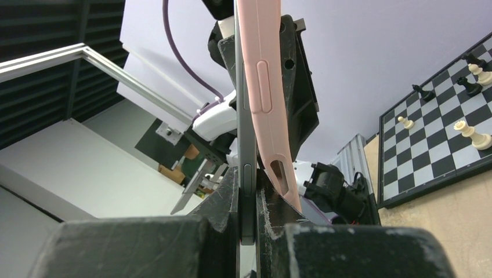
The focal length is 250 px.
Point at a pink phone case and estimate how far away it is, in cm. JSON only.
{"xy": [259, 11], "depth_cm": 7.5}
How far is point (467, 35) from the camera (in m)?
0.578
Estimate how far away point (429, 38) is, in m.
0.601
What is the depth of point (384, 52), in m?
0.643
